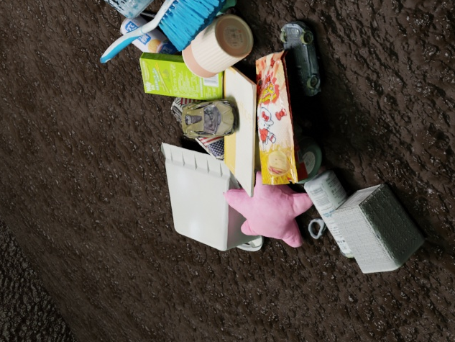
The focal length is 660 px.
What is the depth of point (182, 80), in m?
1.222
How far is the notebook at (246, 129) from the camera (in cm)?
116.8
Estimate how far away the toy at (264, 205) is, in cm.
127.0
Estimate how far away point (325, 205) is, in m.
1.106
